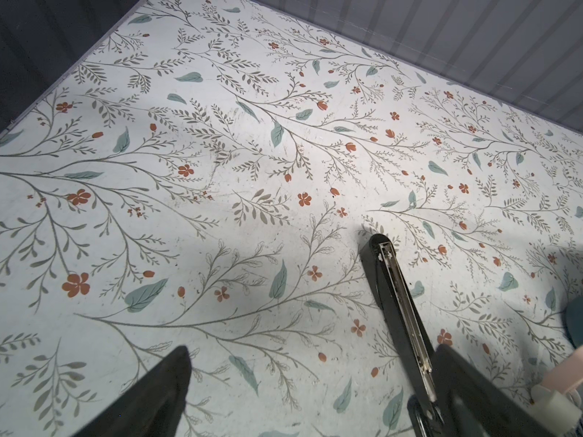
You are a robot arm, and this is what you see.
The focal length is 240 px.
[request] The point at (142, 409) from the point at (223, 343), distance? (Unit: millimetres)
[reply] About 143mm
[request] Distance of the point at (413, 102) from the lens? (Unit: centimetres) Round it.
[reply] About 39cm
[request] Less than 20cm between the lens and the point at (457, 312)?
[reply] No
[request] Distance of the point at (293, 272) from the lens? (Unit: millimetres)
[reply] About 240mm
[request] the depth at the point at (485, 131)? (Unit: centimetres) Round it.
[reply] About 39cm
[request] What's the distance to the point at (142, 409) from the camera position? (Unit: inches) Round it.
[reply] About 3in
